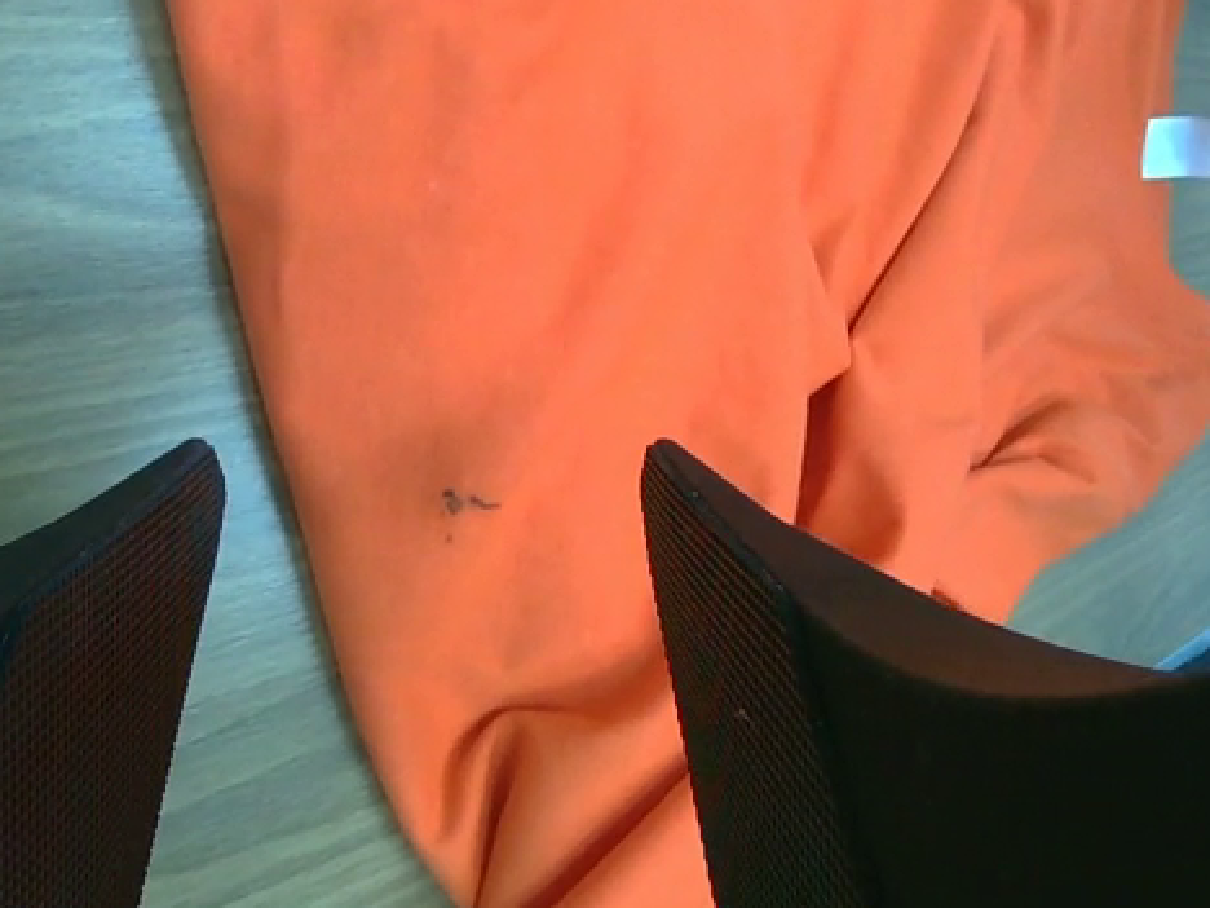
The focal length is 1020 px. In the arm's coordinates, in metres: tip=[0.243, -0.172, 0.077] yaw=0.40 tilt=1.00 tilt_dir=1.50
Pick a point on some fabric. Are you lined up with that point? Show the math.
Fabric: pixel (676, 73)
Where the gripper would land if lowered vertically: (242, 409)
Error right in the image ≈ 0.113 m
Error up in the image ≈ 0.079 m
Image right, in the arm's axes = (cos(yaw), sin(yaw)) = (cos(0.40), sin(0.40)) = (0.921, 0.389)
Image up, in the arm's axes = (-sin(yaw), cos(yaw)) = (-0.389, 0.921)
Move = error right · image right + error up · image up = 0.113 · (0.921, 0.389) + 0.079 · (-0.389, 0.921) = (0.073, 0.117) m
Goal = tip + move = (0.243, -0.172) + (0.073, 0.117) = (0.316, -0.055) m
Length of the move = √(0.073² + 0.117²) = 0.138 m
Lined up (within 0.02 m)? 0.138 ≥ 0.02, so no
